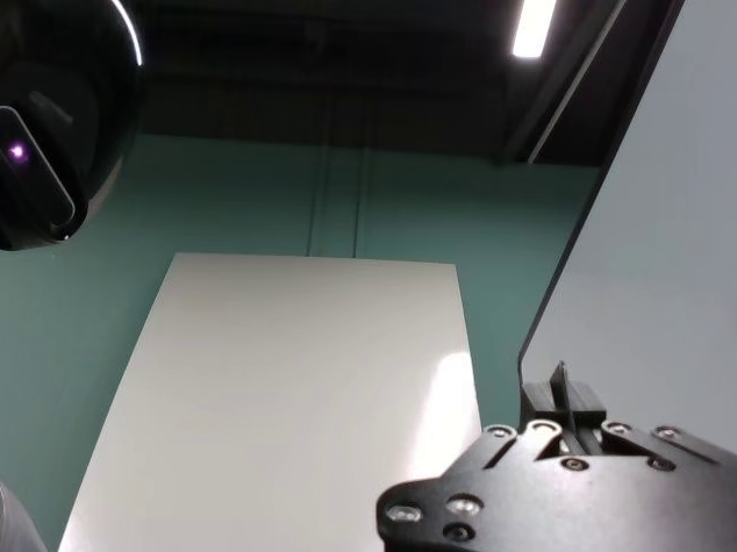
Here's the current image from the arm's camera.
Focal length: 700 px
(1) Does pixel (307,35) lie beyond 1 m of the camera?
[A] No
[B] Yes
Solution: [B]
(2) Tell me how far it is between pixel (297,131) and pixel (639,278).
[A] 1.87 m
[B] 3.87 m
Solution: [A]
(3) How much distance lies between pixel (170,136) and pixel (198,308), point to point?
[A] 0.49 m
[B] 0.80 m
Solution: [B]
(4) Need depth of pixel (639,278) from the camera.
[A] 0.41 m
[B] 0.87 m
[C] 0.60 m
[D] 1.27 m
Solution: [C]
(5) depth of pixel (297,131)
[A] 0.76 m
[B] 1.33 m
[C] 4.12 m
[D] 2.35 m
Solution: [D]
(6) Tell me the distance between the camera and pixel (324,242).
[A] 1.21 m
[B] 2.05 m
Solution: [B]
(7) So which is further, pixel (198,308) or pixel (170,136)?
[A] pixel (198,308)
[B] pixel (170,136)
Solution: [B]
(8) What's the depth of pixel (274,144) in this frame?
[A] 1.30 m
[B] 2.31 m
[C] 4.10 m
Solution: [B]
